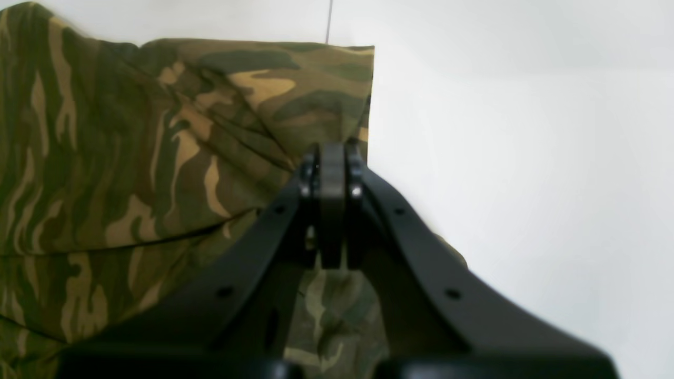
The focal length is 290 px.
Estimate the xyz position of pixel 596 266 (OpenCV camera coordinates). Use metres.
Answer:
(0.173, 0.051, 0.190)

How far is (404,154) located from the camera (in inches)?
7.45

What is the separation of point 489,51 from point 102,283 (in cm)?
28.5

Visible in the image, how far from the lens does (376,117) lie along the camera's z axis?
0.189 m

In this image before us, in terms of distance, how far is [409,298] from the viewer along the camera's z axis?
65 mm

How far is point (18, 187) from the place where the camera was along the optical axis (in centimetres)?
17.8

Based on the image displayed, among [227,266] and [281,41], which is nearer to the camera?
[227,266]

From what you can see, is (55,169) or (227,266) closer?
(227,266)

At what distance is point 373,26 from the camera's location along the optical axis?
188mm

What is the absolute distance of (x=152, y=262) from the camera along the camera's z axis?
17.4 centimetres

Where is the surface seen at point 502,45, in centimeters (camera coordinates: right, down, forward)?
(10.8, -9.5, 18.8)

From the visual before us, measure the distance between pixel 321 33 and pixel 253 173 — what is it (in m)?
0.101

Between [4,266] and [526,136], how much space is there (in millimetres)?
346

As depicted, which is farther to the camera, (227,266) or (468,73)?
(468,73)

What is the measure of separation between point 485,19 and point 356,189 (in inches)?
6.75

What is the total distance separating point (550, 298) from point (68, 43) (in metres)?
0.349

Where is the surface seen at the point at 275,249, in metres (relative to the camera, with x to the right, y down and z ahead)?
(-0.015, 0.014, 0.069)

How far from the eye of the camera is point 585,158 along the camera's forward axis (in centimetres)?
18.9

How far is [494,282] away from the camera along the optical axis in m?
0.191

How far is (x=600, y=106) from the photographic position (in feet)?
0.617

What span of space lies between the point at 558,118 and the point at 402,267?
0.620 feet
